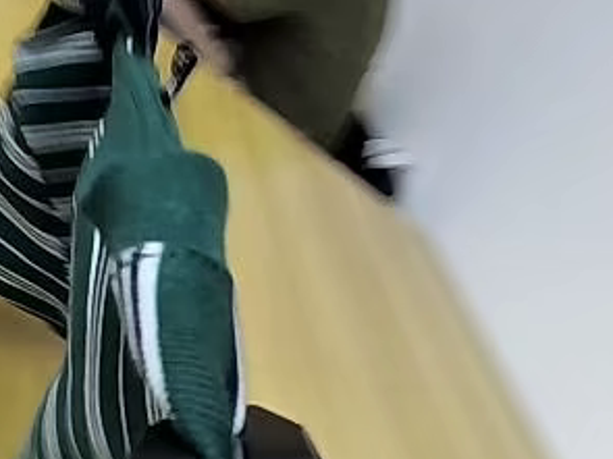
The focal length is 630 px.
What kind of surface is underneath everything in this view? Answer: It is a smooth yellowish-tan surface that looks like wood, possibly a tabletop.
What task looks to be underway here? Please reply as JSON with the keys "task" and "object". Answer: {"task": "handling or lifting a piece of fabric, possibly to fold or move it", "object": "dark green striped cloth, perhaps a garment"}
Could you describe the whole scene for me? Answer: A dark green fabric with white stripes hangs and bunches along the left side, in front of a yellowish, wood-like surface. A blurry olive-colored shape with a black and white part beside it is at the top, and a pale gray area fills the right side. Dark pieces that may belong to the gripper show at the bottom edge, and the picture is blurred in places.
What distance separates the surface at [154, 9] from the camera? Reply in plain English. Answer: It's 27.1 centimeters away.
